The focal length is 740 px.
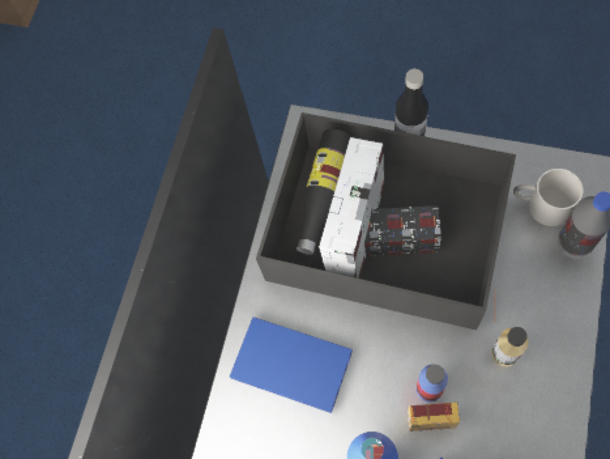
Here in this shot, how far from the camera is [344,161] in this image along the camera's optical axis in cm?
129.5

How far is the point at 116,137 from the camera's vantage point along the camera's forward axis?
2.420 m

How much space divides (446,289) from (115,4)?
1.811 meters

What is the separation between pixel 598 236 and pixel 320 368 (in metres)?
0.533

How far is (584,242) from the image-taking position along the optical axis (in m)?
1.287

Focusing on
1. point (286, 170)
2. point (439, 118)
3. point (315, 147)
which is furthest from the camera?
point (439, 118)

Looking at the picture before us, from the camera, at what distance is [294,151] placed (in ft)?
4.507

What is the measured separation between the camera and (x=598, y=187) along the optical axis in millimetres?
1410

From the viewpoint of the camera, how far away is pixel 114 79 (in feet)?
8.234

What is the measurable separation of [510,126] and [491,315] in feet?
3.722

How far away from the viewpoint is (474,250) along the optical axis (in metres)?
1.380

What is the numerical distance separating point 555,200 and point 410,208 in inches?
11.46

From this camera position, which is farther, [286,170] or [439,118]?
[439,118]

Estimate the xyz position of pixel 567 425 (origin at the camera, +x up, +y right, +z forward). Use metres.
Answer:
(-0.335, 0.449, 1.247)

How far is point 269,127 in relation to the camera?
2.386m

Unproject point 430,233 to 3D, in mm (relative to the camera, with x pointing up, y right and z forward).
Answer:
(-7, 226, 1327)

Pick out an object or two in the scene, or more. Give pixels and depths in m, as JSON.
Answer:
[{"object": "box", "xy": [433, 416], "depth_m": 1.203}]

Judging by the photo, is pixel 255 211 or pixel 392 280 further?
pixel 255 211
